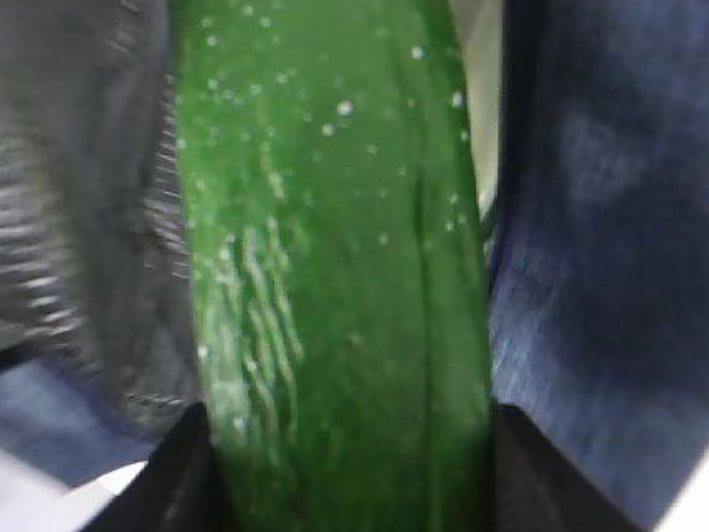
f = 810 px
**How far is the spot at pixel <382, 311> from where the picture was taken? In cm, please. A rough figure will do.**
Approximately 9 centimeters.

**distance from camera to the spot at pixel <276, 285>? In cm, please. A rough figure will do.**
Approximately 9 centimeters.

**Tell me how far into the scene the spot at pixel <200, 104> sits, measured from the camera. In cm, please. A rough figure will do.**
Approximately 10 centimeters.

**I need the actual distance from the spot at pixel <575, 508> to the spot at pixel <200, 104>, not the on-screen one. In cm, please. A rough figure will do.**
Approximately 6 centimeters.

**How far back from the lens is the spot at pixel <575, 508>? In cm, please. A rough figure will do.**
Approximately 9 centimeters.

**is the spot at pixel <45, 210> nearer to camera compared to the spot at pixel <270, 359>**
Nope.

